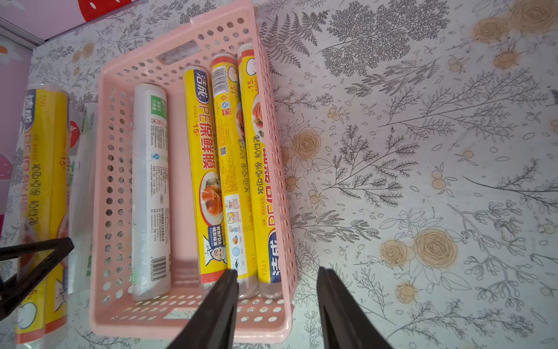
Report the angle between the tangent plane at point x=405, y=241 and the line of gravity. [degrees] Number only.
90
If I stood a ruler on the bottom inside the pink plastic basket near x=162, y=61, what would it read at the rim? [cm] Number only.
8.4
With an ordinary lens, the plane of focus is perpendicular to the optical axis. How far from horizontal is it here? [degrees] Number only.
18
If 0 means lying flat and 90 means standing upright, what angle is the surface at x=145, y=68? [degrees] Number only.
78
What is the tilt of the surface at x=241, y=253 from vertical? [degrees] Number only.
66
